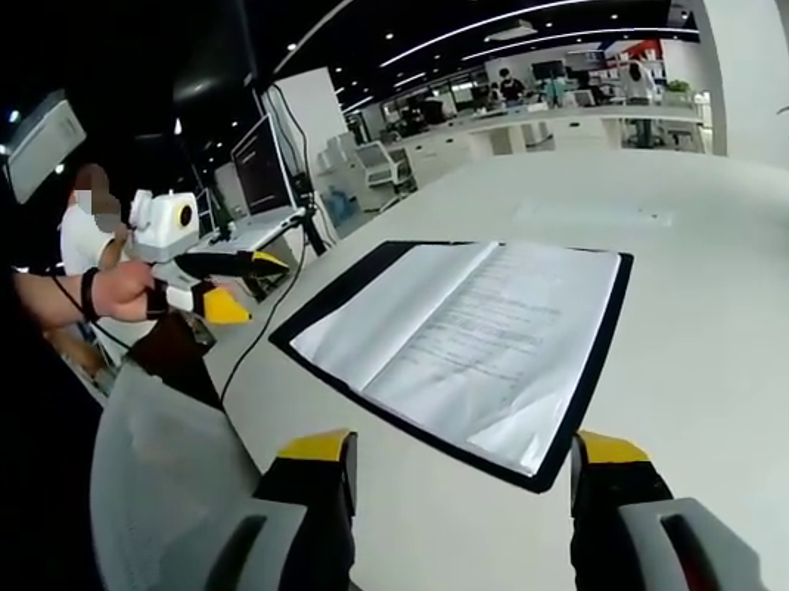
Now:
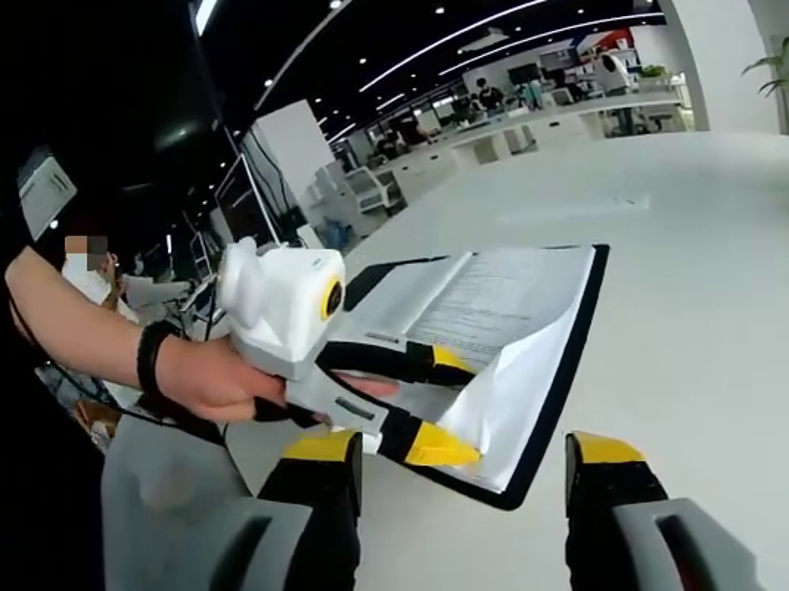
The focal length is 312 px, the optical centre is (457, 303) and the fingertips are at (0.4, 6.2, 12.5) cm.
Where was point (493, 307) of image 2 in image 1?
[523, 298]
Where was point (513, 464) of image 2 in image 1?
[542, 452]
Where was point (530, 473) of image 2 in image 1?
[558, 462]
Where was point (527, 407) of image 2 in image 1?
[557, 397]
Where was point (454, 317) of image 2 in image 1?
[485, 304]
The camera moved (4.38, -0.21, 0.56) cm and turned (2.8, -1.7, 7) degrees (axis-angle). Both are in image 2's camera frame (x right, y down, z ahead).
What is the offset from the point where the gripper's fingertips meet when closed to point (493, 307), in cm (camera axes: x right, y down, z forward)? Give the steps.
In image 1: (523, 298)
Lens distortion: small
With the camera's turn undone = (523, 298) rotated by (-2.8, 1.7, -7) degrees = (533, 305)
Parallax in x = 533 − 493 = 40 px
Pixels from centre = 533 − 457 = 76 px
Depth = (focal length × move right − pixels from centre × move ahead) ÷ parallax = (312 × 4.38 − 76 × 0.56) ÷ 40 = (1366.56 − 42.56) ÷ 40 = 1324 ÷ 40 = 33.1 cm
Right of the camera = (x − centre x) × depth ÷ focal length = (493 − 457) × 33.1 ÷ 312 = 3.8 cm
Down from the camera = (y − centre y) × depth ÷ focal length = (307 − 303) × 33.1 ÷ 312 = 0.4 cm
Offset = (right, down, depth) − fingertips = (3.8, 0.4, 33.1) − (0.4, 6.2, 12.5) = (3.4, -5.8, 20.6) cm
Between the fingers? no
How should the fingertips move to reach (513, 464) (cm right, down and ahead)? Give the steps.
In image 1: (542, 452)
Lens distortion: too large to triangulate
Depth by eye ≈ 18.5 cm
Right of the camera ≈ 3.7 cm
Down from the camera ≈ 10.8 cm
Offset = (right, down, depth) − fingertips = (3.7, 10.8, 18.5) − (0.4, 6.2, 12.5) = (3.3, 4.6, 6.0) cm
Between the fingers? no
